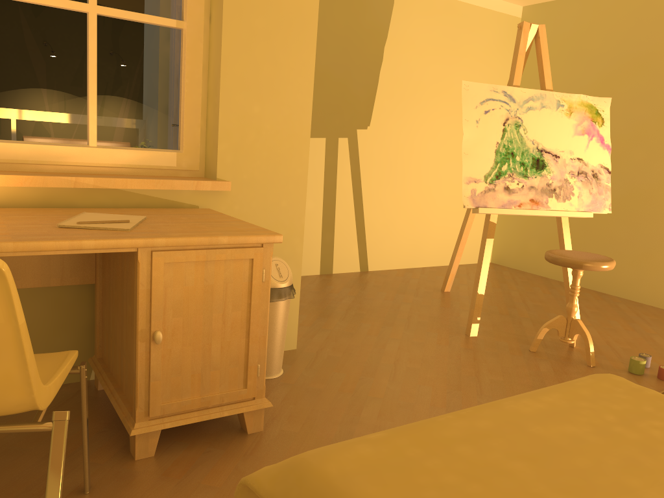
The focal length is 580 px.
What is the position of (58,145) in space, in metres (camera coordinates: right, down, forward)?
(-1.08, -0.41, 2.26)

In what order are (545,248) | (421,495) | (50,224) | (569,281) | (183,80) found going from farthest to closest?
1. (545,248)
2. (569,281)
3. (183,80)
4. (50,224)
5. (421,495)

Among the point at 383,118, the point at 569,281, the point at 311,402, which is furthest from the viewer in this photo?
the point at 383,118

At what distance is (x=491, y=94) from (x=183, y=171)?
1828 millimetres

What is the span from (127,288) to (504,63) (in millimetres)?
4461

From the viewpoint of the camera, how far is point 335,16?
424 cm

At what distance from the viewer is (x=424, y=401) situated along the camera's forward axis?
7.93 ft

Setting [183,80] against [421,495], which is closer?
[421,495]

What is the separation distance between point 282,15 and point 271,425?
5.67 feet

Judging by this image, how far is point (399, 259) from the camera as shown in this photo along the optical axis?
198 inches

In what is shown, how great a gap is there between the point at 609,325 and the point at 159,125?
120 inches

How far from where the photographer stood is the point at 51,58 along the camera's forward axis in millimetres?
2217

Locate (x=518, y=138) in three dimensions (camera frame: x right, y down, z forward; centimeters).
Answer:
(109, -65, 336)

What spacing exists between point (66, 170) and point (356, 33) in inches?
108

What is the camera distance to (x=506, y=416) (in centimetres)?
137

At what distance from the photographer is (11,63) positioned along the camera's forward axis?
215cm

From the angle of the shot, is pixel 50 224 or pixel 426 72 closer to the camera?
pixel 50 224

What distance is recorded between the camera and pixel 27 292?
219 centimetres

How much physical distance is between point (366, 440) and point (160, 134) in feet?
5.81

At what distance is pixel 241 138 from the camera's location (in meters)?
2.54

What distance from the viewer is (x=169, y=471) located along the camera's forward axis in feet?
5.83

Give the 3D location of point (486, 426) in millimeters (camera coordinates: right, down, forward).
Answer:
(350, 405, 1308)

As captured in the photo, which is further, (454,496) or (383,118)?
(383,118)
